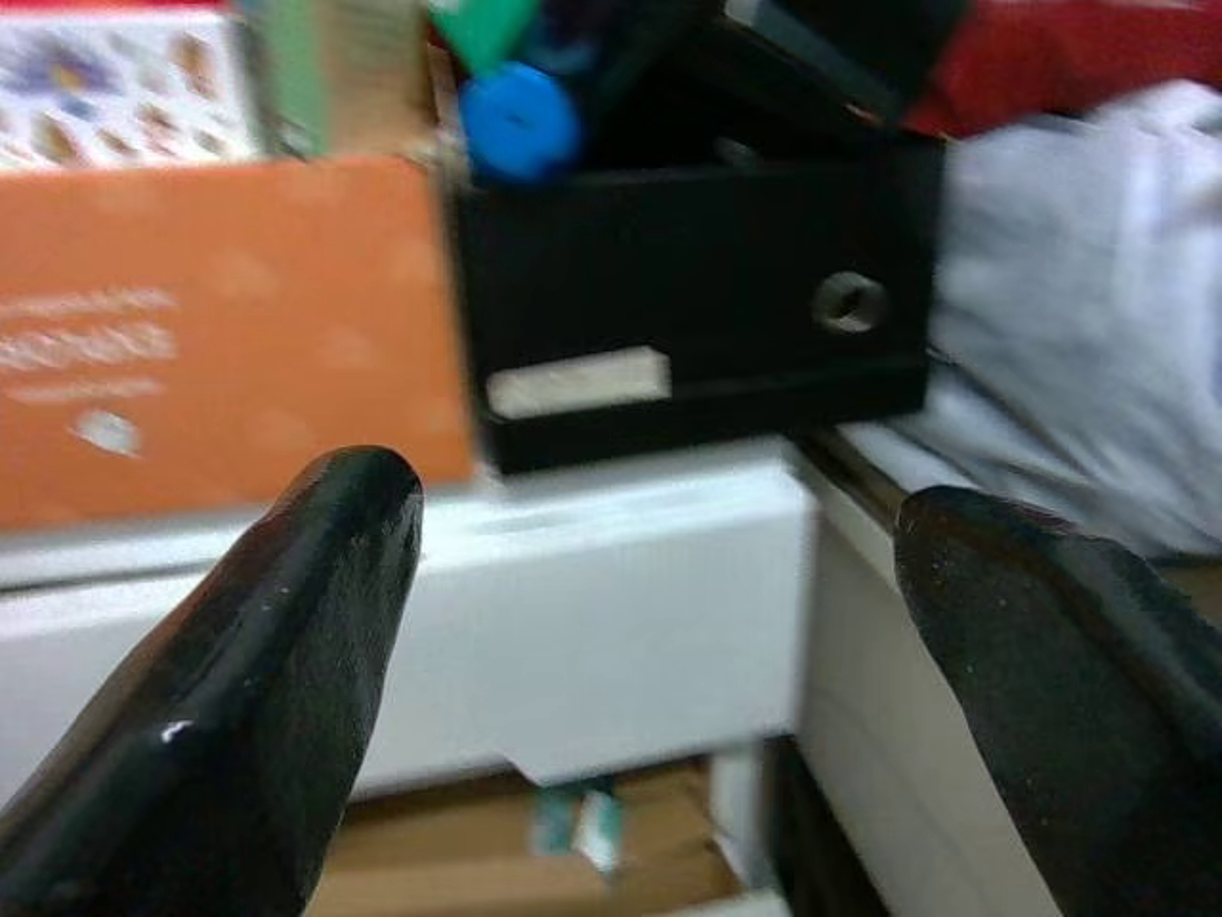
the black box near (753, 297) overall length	19.2 centimetres
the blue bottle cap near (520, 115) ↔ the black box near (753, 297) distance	11.3 centimetres
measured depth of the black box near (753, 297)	31.3 centimetres
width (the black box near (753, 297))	11.5 centimetres
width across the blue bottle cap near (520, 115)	4.0 centimetres
